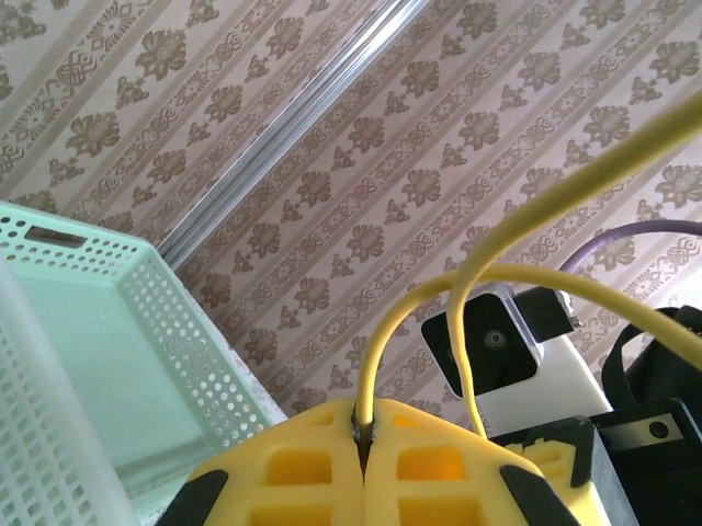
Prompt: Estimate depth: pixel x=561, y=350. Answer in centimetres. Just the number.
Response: 18.1

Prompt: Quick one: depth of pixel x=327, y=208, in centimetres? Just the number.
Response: 77.3

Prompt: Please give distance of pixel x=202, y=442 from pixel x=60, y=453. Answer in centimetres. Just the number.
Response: 25.0

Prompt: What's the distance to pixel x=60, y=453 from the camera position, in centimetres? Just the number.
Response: 27.0

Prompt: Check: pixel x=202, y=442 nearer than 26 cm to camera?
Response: no

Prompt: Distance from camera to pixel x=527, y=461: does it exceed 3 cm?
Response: yes

